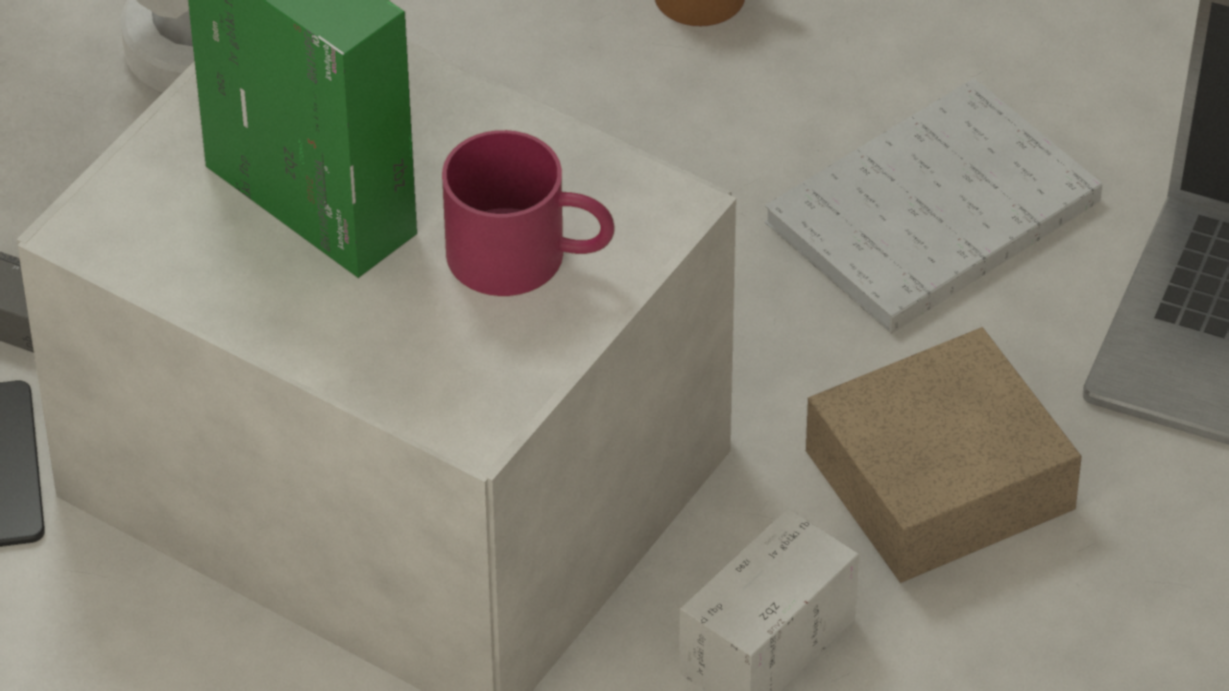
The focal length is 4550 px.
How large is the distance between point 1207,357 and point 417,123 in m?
0.623

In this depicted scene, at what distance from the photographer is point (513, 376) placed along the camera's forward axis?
297.8cm

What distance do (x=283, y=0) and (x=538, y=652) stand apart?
0.506 m

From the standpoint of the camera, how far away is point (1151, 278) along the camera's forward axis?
132.90 inches

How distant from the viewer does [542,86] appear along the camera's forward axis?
11.570 feet

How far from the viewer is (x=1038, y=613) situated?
10.449 ft

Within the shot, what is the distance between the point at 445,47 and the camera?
3.555 metres

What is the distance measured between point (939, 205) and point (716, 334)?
32.4 cm

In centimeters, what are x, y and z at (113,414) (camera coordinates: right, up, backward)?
(-34.5, -4.7, -313.4)

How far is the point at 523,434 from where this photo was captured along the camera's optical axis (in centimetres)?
294.5

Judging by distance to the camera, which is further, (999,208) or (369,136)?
(999,208)

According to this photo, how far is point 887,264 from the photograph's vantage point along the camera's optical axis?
3377mm

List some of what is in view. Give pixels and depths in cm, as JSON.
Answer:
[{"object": "mug", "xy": [510, 213], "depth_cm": 296.8}]

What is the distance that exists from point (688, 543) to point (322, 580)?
10.85 inches

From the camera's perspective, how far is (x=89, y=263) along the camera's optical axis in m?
3.046

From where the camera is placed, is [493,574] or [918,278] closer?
[493,574]

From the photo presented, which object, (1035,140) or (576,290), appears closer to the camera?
(576,290)

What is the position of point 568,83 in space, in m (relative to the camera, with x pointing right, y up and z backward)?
(-0.035, 0.204, -3.529)
